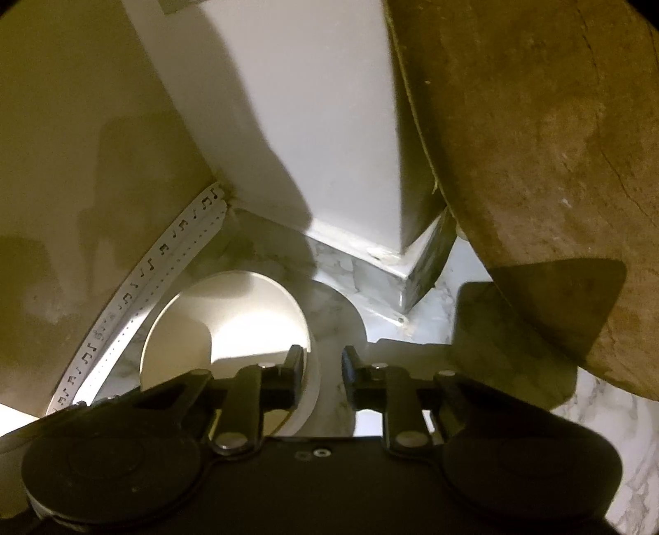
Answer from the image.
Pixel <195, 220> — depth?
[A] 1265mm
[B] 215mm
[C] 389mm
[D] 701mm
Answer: B
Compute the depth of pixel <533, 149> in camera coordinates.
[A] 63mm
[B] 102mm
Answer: A
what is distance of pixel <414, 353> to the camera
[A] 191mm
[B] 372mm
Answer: A
